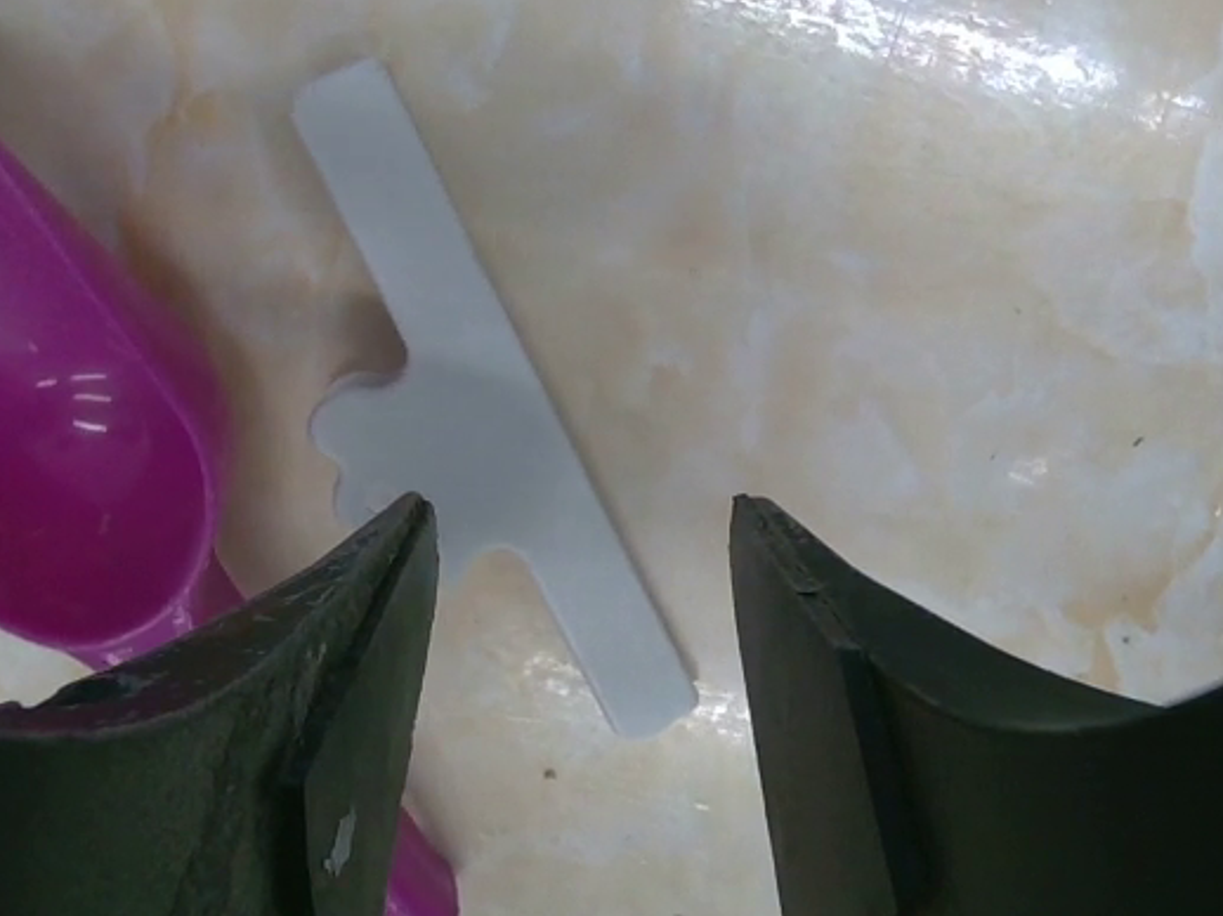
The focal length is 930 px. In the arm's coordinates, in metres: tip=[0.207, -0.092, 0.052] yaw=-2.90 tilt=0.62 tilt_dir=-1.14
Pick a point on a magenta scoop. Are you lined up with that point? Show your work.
Magenta scoop: at (43, 414)
Where the gripper would land, going straight down: (619, 429)
Offset right in the picture: about -0.107 m
Offset up in the picture: about 0.006 m
Picture right, in the arm's axes = (cos(yaw), sin(yaw)) = (cos(-2.90), sin(-2.90)) = (-0.971, -0.239)
Picture up, in the arm's axes = (-sin(yaw), cos(yaw)) = (0.239, -0.971)
Move = offset right * picture right + offset up * picture up = -0.107 * (-0.971, -0.239) + 0.006 * (0.239, -0.971) = (0.105, 0.020) m
Target = tip + move = (0.207, -0.092) + (0.105, 0.020) = (0.312, -0.072) m
Distance to move = sqrt(0.105^2 + 0.020^2) = 0.107 m
Lined up (within 0.02 m)? 0.107 >= 0.02, so no
